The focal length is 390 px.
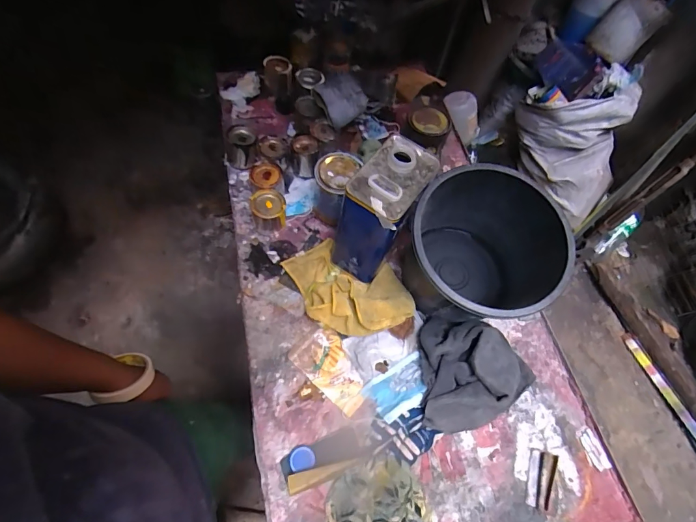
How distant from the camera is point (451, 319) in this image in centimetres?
75.4

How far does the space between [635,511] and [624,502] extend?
2.1 centimetres

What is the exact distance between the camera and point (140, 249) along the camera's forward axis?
5.336 ft

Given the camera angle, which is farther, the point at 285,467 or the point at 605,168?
the point at 605,168

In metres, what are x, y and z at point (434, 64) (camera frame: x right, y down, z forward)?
(0.334, -0.761, 1.519)

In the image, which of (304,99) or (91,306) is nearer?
(304,99)

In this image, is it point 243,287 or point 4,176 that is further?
point 4,176

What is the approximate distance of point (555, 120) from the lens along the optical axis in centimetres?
144.7

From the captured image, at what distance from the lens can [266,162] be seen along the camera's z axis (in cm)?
87.2

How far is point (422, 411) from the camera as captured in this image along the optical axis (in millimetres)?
711

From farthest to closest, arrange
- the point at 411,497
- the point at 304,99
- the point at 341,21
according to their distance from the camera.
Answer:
the point at 341,21 → the point at 304,99 → the point at 411,497

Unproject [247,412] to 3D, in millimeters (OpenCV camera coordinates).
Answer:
(-222, 336, 868)

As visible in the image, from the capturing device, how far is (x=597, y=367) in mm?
1526

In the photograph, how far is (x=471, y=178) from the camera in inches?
27.58

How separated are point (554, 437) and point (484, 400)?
0.577ft

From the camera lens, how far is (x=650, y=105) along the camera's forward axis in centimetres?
157.4

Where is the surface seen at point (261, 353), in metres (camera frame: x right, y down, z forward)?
(-0.165, 0.177, 0.748)

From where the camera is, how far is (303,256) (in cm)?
84.6

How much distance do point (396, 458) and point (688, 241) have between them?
1.794 m

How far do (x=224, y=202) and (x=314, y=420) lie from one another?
1235 millimetres

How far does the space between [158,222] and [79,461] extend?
1.566 meters

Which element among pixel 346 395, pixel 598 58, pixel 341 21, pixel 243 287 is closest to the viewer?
pixel 346 395

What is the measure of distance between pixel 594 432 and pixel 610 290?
109.0 cm
